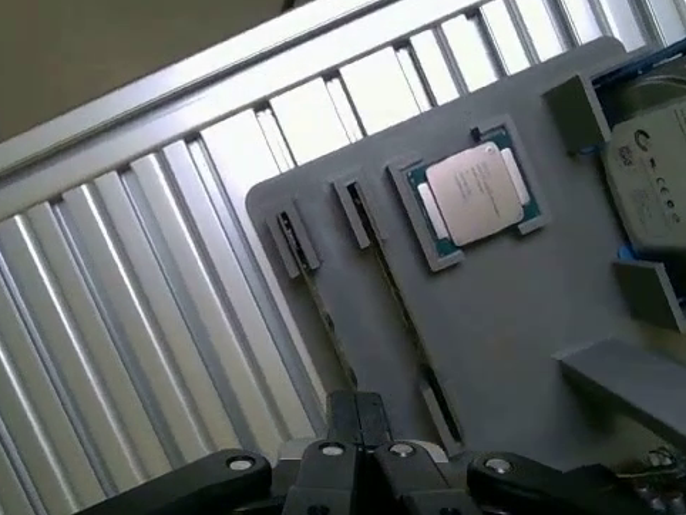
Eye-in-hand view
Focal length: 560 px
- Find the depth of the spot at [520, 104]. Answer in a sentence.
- From where the picture was taken, the spot at [520, 104] is about 29.0 centimetres away.
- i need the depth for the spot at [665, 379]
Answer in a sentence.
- Measured from the camera, the spot at [665, 379] is 23.2 centimetres away.
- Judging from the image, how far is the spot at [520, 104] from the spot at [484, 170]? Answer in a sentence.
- As the crow flies, the spot at [520, 104] to the spot at [484, 170] is 4.4 centimetres.
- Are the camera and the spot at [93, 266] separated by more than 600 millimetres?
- No
